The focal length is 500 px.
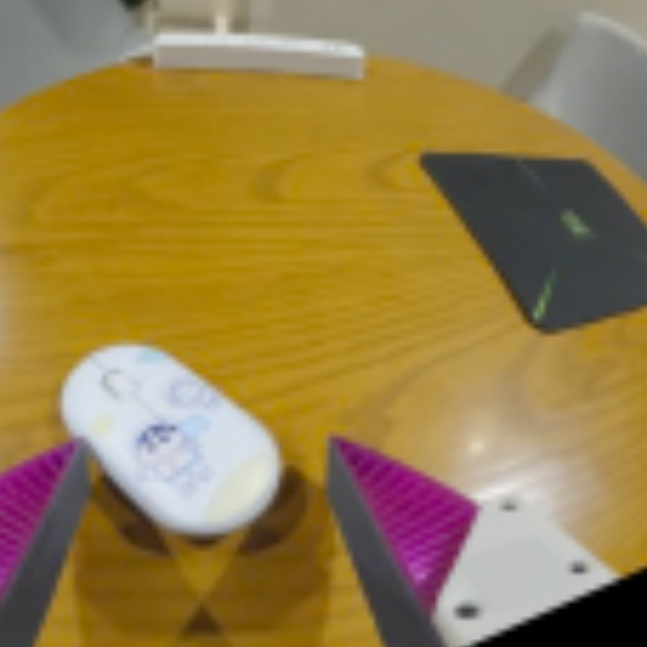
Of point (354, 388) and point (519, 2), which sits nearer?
point (354, 388)

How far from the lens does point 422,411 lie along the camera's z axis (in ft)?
0.791

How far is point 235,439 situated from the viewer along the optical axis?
17.3 centimetres

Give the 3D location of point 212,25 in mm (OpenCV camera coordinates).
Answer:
(-640, -1918, 2742)

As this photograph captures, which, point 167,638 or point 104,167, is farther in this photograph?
point 104,167

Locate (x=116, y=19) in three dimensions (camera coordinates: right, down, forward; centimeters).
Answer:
(-42.4, -65.8, 86.3)

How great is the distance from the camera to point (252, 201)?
0.326m

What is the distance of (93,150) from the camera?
339 millimetres

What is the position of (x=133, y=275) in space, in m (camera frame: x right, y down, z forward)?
(-0.106, -0.026, 0.263)

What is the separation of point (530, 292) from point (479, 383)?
0.304 ft

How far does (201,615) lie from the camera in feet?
0.527

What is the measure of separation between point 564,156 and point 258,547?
495 millimetres

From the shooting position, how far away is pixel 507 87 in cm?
106.6

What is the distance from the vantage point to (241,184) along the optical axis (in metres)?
0.337

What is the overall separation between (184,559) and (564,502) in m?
0.182

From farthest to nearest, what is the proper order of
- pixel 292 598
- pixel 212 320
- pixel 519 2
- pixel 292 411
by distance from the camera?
pixel 519 2 > pixel 212 320 > pixel 292 411 > pixel 292 598

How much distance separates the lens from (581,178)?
449 millimetres

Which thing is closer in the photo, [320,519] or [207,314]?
[320,519]

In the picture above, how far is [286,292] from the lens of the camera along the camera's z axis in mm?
277

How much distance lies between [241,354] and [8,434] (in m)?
0.119

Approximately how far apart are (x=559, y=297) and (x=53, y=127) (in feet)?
1.386

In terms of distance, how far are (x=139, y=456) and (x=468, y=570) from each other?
0.121 metres

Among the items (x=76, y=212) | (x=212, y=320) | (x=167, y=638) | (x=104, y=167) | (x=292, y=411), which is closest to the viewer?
(x=167, y=638)
